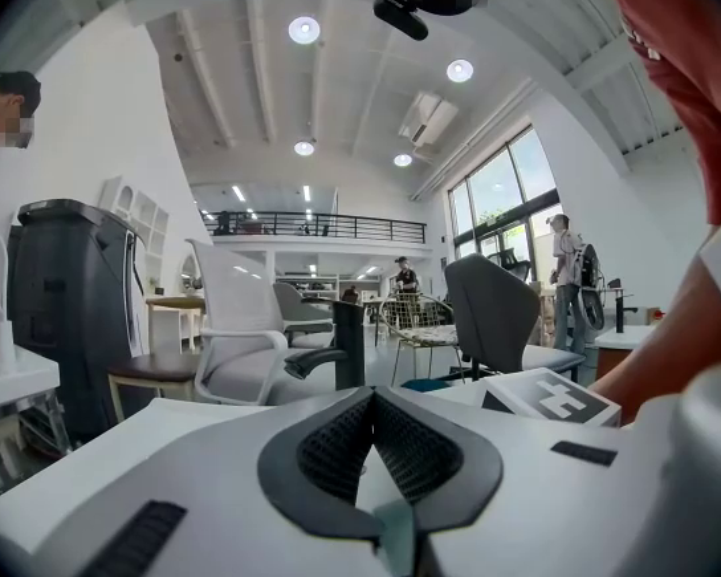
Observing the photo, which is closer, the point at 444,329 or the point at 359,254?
the point at 444,329

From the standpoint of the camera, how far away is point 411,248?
5910 mm

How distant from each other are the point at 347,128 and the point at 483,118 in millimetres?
3350

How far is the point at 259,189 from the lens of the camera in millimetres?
5282

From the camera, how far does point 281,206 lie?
599.4 centimetres

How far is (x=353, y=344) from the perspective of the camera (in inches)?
9.67

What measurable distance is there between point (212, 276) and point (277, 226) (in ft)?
18.290

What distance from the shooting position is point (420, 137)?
380.9 centimetres

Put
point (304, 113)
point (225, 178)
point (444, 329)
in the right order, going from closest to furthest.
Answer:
point (444, 329)
point (304, 113)
point (225, 178)

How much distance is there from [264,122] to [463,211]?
5.928 metres

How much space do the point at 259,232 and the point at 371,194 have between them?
351.9cm

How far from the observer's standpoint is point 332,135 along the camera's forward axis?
475.4 centimetres

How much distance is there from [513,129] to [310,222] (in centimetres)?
550.1

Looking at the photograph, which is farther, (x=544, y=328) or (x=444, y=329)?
(x=544, y=328)

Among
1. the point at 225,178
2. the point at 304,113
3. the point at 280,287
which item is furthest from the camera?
the point at 225,178

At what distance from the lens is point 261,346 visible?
2.697ft

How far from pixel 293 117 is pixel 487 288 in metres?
6.190

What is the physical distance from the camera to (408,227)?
6.017m

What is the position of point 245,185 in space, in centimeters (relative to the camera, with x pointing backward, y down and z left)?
(-505.5, -301.9, 337.1)

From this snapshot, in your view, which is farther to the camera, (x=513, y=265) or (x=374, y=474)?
(x=513, y=265)

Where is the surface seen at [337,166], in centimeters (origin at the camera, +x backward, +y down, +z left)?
(-540.4, -363.3, 71.2)

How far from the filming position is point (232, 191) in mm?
5181

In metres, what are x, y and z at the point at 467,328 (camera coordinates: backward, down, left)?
(-0.734, 0.161, -0.427)
